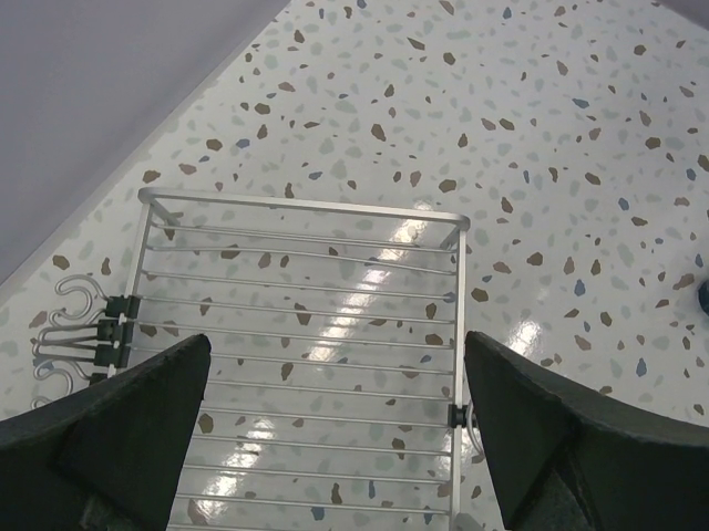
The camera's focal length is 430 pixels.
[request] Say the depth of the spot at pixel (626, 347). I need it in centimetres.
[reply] 45.8
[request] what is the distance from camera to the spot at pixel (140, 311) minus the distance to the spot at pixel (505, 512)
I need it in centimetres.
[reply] 32.9
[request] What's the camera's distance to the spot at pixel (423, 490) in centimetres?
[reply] 41.2
